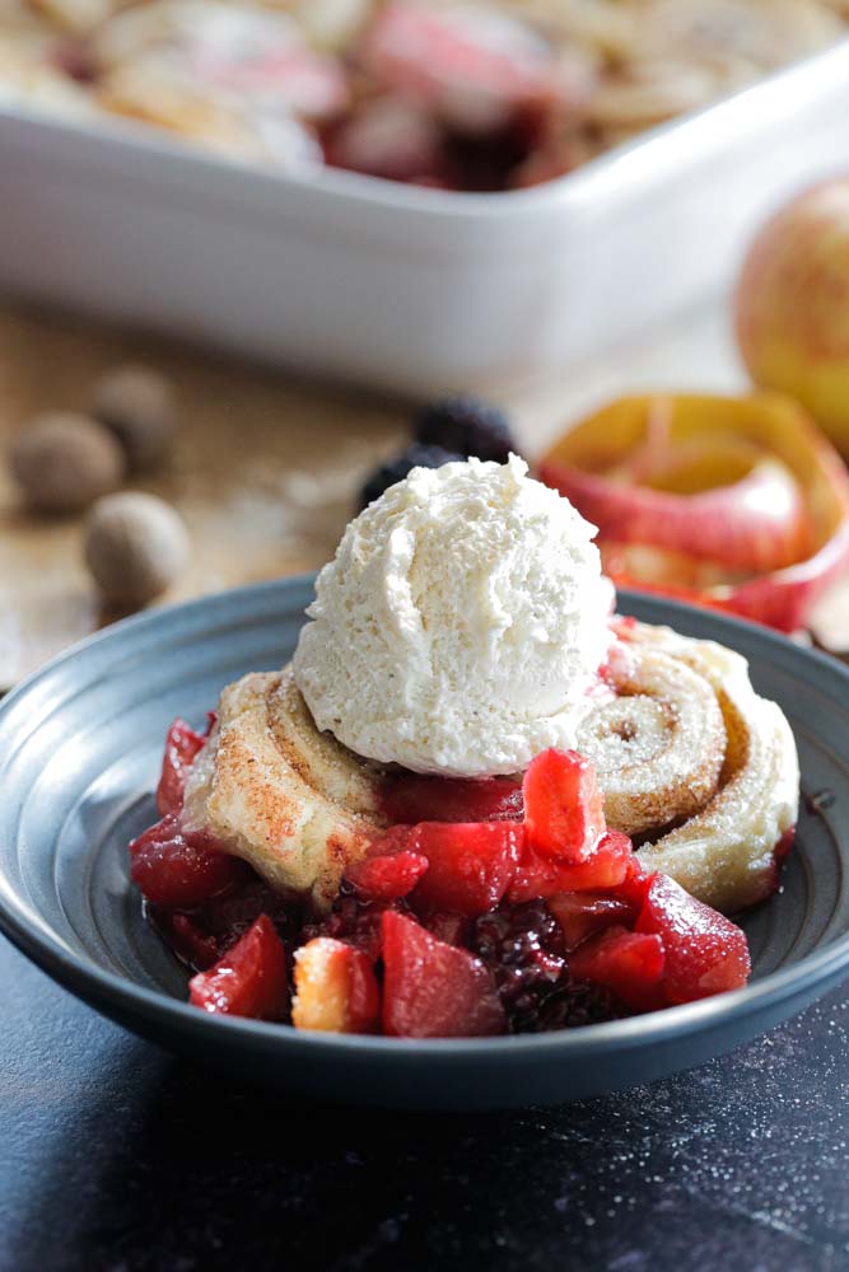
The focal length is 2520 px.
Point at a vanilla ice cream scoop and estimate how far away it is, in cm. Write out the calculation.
Pixel: (457, 623)
Opposite edges: (358, 753), (559, 496)
Apparent size = sqrt((559 - 358)^2 + (753 - 496)^2) = 326 px
True size ≈ 5.7 cm
Distance from the camera = focal length * true size / apparent size = 2520 * 5.7 / 326 = 44.1 cm
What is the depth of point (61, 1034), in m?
0.447
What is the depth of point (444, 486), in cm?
45.2
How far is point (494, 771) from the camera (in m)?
0.440
